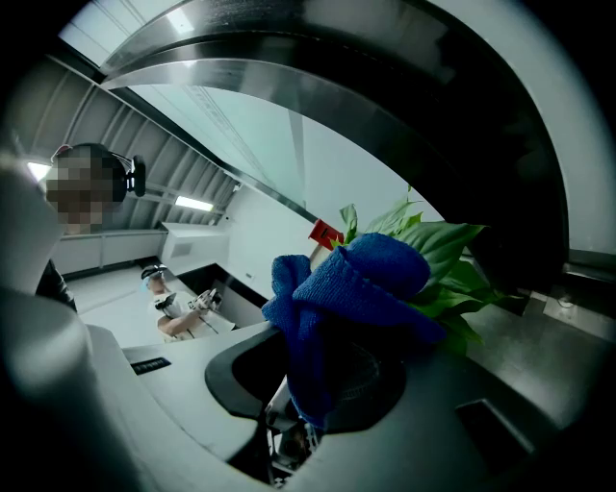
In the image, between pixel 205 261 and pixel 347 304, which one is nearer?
pixel 347 304

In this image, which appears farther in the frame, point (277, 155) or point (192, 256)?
point (192, 256)

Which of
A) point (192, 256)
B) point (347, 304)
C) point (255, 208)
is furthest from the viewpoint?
point (255, 208)

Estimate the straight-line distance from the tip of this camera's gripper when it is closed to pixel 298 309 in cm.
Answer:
2.3

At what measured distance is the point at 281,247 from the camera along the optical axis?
424.2 cm

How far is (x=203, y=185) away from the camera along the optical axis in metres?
2.996

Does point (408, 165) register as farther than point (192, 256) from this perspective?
No

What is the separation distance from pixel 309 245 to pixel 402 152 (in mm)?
4040

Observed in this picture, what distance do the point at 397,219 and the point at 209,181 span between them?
421.7 centimetres

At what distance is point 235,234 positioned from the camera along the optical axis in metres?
4.334

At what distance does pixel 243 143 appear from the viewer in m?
0.819

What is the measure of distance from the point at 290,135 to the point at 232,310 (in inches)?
217.06

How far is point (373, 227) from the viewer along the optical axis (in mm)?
257

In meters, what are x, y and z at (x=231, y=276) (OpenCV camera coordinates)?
(-2.546, 0.961, 4.466)

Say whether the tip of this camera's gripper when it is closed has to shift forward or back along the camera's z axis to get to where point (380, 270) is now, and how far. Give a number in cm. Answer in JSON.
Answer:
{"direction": "back", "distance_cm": 2.2}

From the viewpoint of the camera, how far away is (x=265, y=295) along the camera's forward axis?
4429 mm

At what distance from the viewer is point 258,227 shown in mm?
4247

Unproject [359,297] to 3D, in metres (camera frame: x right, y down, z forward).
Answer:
(0.027, 0.027, 0.074)

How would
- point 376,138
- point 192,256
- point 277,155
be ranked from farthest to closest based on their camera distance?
point 192,256 → point 277,155 → point 376,138

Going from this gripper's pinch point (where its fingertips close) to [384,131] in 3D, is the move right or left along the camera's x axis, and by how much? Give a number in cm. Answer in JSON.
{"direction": "right", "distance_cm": 10.2}

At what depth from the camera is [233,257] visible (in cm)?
440.3

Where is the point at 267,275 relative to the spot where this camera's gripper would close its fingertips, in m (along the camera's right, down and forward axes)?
(-1.266, 0.810, 4.247)

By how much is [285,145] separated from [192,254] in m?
3.983

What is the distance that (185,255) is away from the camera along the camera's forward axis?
2978mm

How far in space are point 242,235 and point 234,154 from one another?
339.3cm

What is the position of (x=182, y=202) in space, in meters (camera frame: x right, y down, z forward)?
(-2.620, -0.936, 2.416)

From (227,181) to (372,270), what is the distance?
4707 millimetres
